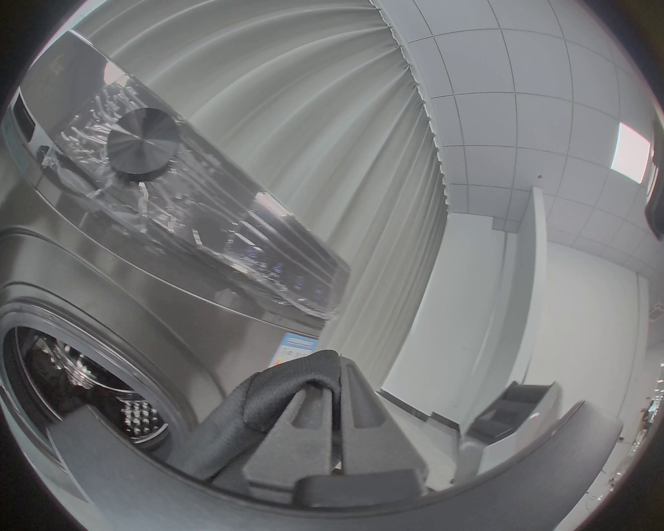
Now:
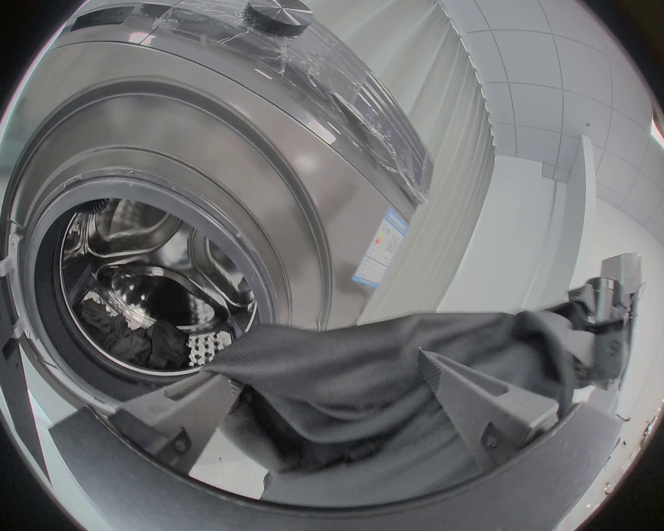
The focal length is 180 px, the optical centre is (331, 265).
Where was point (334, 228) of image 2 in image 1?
[222, 364]
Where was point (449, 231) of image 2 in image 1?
[401, 289]
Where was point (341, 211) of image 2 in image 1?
[227, 350]
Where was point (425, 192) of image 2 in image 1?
[334, 308]
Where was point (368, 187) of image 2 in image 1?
[256, 324]
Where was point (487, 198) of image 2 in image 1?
[440, 253]
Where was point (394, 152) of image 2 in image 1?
[283, 289]
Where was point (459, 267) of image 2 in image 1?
[414, 320]
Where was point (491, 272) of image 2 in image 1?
[447, 323]
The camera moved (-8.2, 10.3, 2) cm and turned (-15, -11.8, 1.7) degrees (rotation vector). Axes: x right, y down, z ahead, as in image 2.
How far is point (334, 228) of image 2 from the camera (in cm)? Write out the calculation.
In image 1: (222, 364)
Lens distortion: too large to triangulate
Depth ≈ 18.9 cm
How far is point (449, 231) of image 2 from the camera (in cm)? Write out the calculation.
In image 1: (401, 289)
Lens distortion: too large to triangulate
Depth ≈ 140.0 cm
